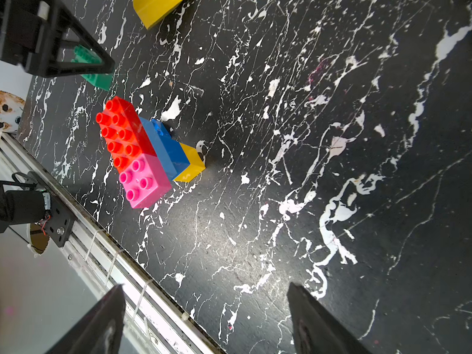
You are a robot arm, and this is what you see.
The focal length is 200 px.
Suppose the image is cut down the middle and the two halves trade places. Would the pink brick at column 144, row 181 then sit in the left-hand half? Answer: no
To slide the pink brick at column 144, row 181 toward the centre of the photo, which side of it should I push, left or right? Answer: left
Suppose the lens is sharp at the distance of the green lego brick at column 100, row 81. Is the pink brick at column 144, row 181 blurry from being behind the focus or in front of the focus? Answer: in front of the focus
